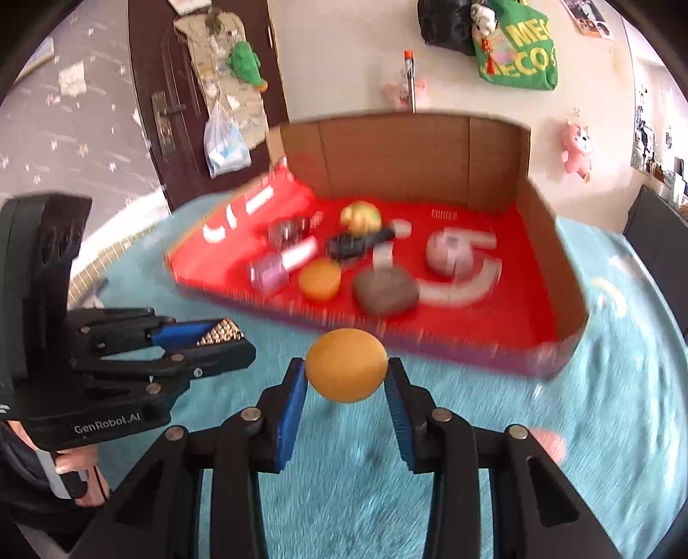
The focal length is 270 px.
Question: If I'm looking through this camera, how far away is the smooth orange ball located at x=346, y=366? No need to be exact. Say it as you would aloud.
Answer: One hundred four millimetres.

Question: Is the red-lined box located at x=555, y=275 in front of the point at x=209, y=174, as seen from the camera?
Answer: Yes.

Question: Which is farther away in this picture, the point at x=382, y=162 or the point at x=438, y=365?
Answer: The point at x=382, y=162.

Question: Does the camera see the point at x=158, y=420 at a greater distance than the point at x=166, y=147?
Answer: No.

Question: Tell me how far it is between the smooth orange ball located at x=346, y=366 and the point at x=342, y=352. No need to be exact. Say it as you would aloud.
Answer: Six millimetres.

